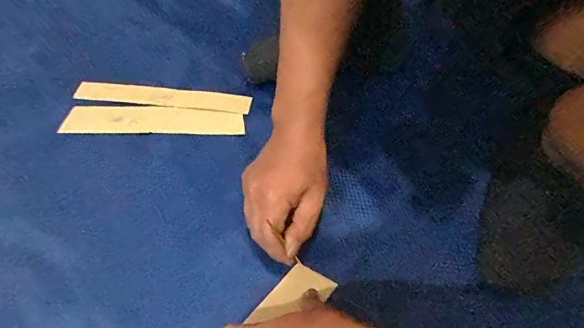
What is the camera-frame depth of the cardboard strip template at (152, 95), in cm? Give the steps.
Edges: (76, 89), (250, 104)
Actual size across the view ≈ 24.3 cm
Apparent size = √((250 − 76)² + (104 − 89)²) = 175 px
Focal length ≈ 380 px
Distance = focal length × actual size / apparent size = 380 × 24.3 / 175 = 52.8 cm
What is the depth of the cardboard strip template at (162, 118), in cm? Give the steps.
Edges: (64, 119), (244, 122)
Actual size across the view ≈ 24.2 cm
Apparent size = √((244 − 64)² + (122 − 119)²) = 180 px
Distance = focal length × actual size / apparent size = 380 × 24.2 / 180 = 51.1 cm
